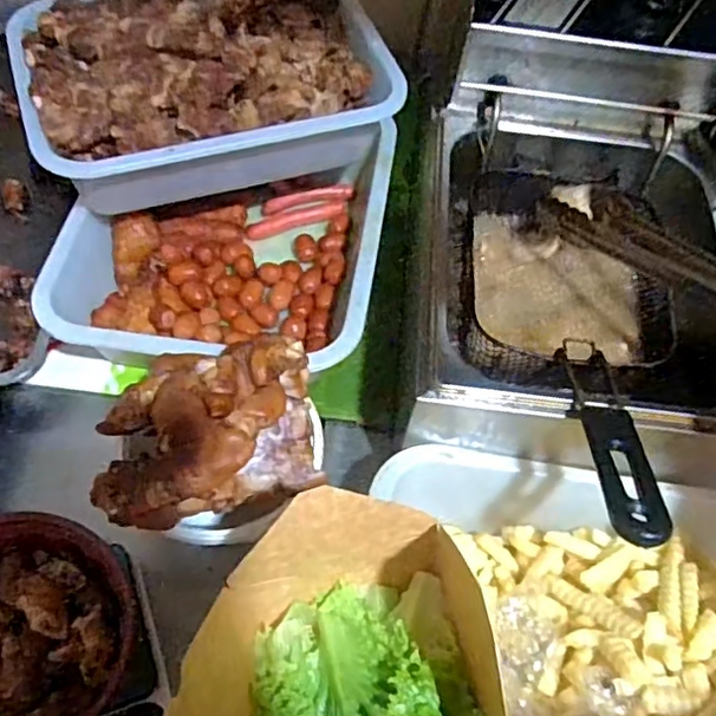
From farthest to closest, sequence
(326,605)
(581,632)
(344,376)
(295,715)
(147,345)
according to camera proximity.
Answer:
(344,376)
(147,345)
(581,632)
(326,605)
(295,715)

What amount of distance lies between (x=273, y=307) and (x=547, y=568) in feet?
1.226

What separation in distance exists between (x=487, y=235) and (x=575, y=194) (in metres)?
0.095

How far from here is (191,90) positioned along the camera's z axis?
0.630 metres

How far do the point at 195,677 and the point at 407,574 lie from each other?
0.169 metres

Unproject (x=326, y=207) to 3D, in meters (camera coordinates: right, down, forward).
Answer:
(-0.037, -0.172, 0.816)

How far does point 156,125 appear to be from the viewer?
24.36 inches

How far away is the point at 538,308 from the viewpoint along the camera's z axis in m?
0.684

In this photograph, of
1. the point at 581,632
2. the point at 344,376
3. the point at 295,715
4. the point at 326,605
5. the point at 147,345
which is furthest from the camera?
the point at 344,376

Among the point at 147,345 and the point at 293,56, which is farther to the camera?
the point at 293,56

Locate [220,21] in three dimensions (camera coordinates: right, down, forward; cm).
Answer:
(-13.5, -32.4, 69.3)

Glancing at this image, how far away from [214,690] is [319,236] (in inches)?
20.90

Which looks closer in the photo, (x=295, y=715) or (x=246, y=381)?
(x=295, y=715)

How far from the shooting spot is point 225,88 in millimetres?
654

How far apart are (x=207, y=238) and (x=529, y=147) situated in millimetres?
356

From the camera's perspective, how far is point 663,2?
686 mm

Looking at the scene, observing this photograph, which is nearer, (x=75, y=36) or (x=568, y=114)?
(x=75, y=36)

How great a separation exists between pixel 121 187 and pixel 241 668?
457 mm

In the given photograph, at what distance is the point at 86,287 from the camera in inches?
26.79

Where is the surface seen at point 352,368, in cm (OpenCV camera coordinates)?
(-0.6, 1.1, 70.5)

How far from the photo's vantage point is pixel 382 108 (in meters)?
0.705

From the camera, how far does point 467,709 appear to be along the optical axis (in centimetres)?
40.2

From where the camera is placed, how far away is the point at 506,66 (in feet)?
2.248
